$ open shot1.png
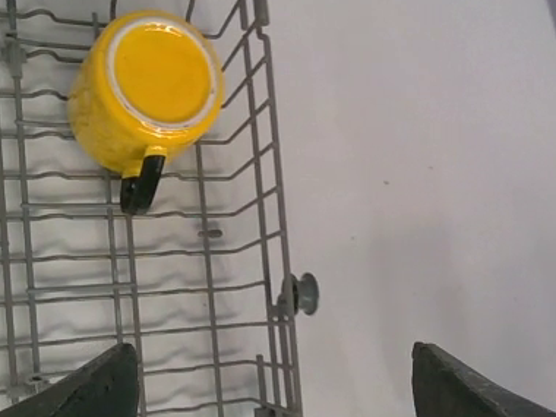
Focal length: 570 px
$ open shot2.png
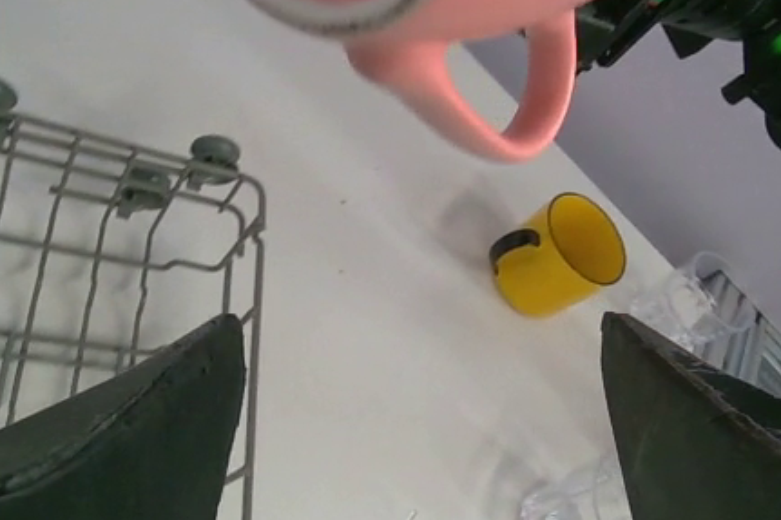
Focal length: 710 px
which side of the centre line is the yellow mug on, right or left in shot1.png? left
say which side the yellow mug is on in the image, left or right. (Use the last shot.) right
